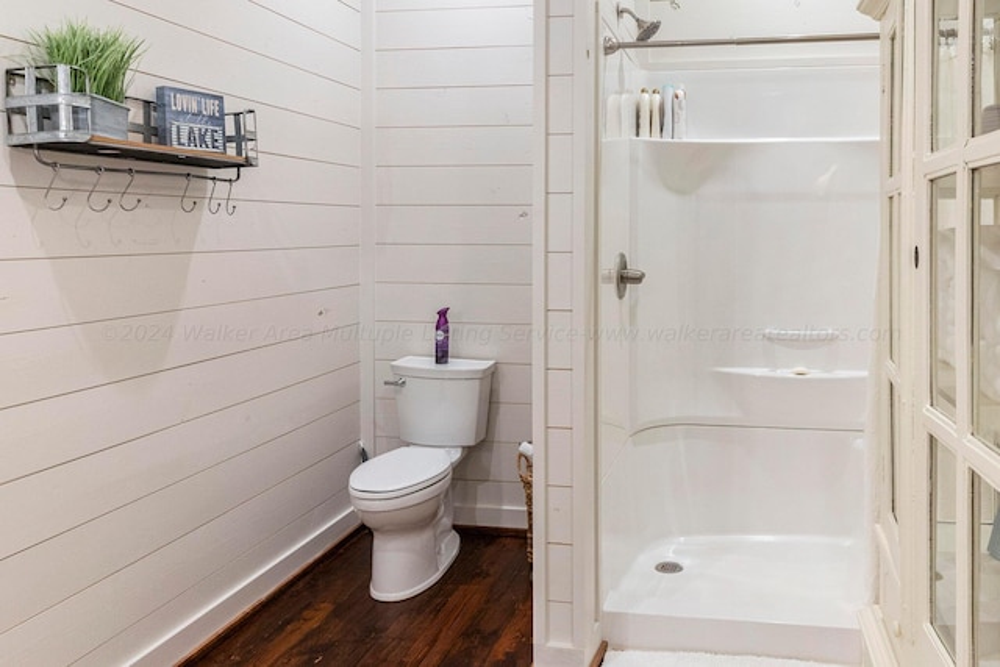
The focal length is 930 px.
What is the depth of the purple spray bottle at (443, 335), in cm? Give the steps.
Edge pixels: (442, 308), (442, 364)
True size: about 21.7 cm
Size in pixels = 364 - 308 = 56 px
Depth = focal length * true size / size in pixels = 930 * 21.7 / 56 = 360.4 cm
